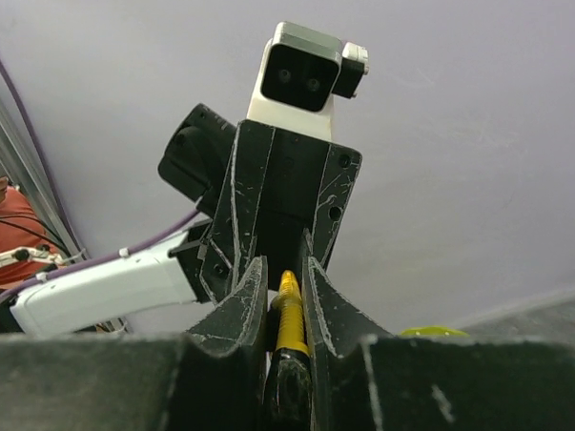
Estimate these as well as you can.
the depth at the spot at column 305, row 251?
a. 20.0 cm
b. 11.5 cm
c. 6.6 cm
a
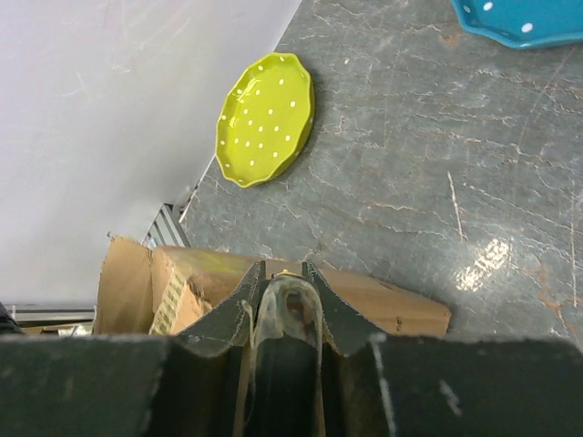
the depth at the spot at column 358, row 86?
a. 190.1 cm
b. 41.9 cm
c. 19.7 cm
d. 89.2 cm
b
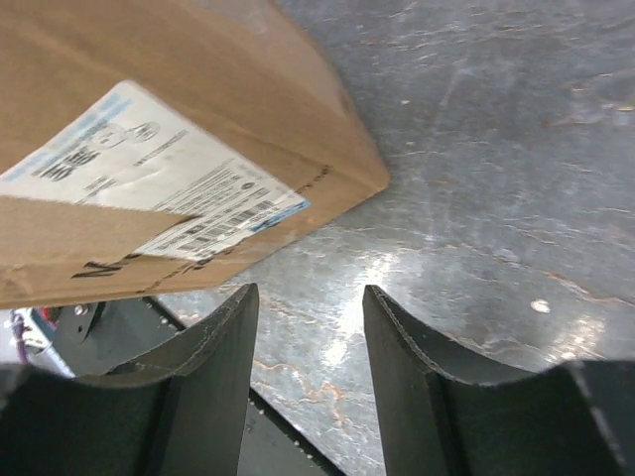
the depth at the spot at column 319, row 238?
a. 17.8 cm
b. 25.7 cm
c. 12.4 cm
b
